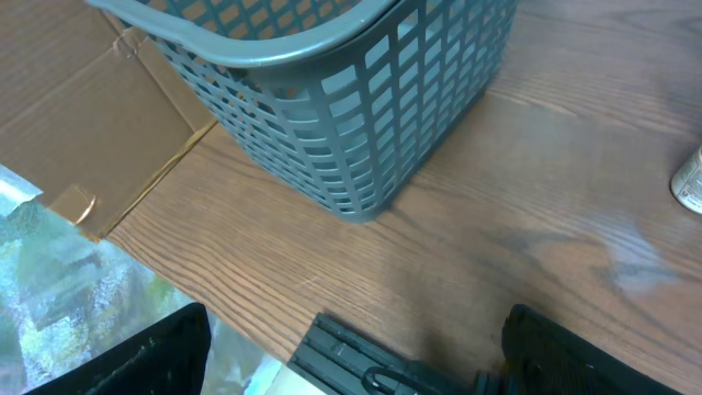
Lining my fingers up with the basket at (x=337, y=82) takes a sideways move of 1.0 cm to the left.
For the fingers to point right at the basket at (x=337, y=82), the wrist-cam view says move up.
The camera is separated from the basket at (x=337, y=82) by 23.3 cm.
